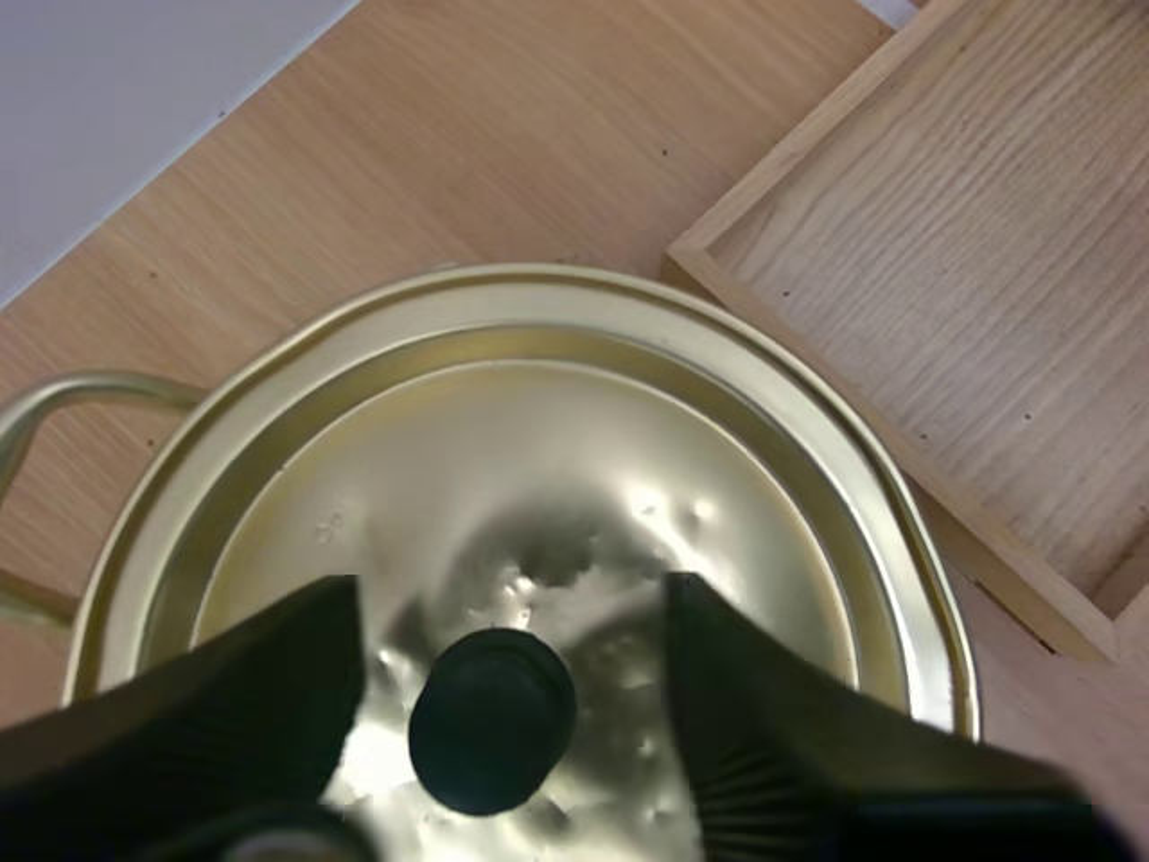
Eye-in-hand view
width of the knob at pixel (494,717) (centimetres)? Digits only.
2.4
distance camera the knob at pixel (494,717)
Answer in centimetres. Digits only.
10.4
